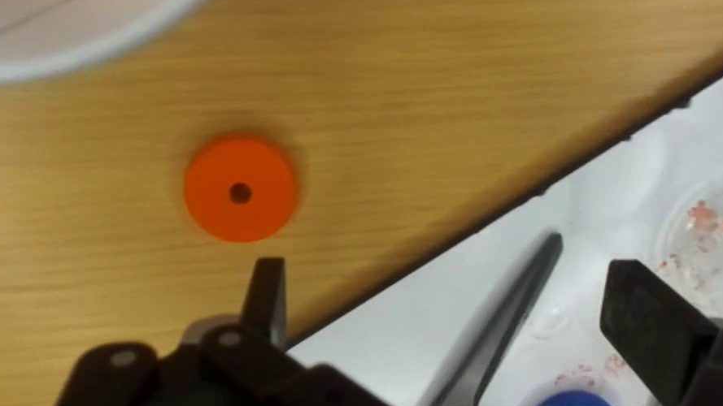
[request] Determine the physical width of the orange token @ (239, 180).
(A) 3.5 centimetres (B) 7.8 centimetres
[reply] A
